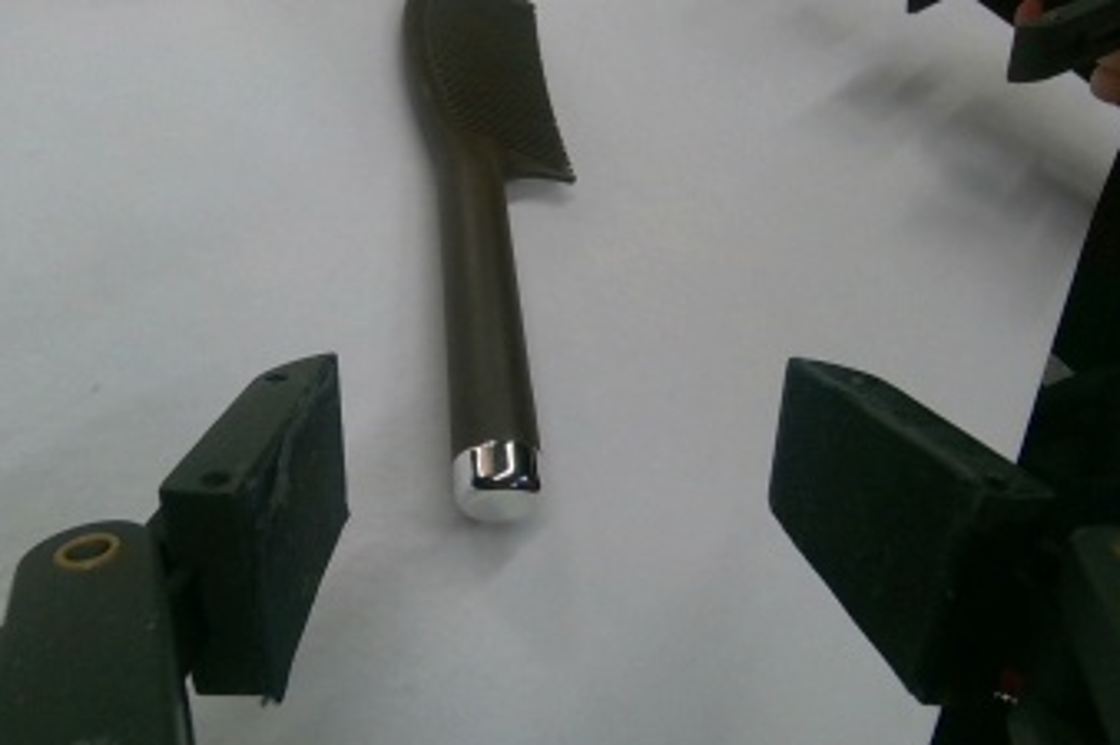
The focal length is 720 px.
1. Stretching a string straight from the camera to each, which of the black comb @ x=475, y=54 or the shiny silver cap @ x=495, y=468 needs less string?
1. the black comb 2. the shiny silver cap
2
2. Would the black comb need a longer hook than the shiny silver cap @ x=495, y=468 to pull it in to the camera?
1. yes 2. no
1
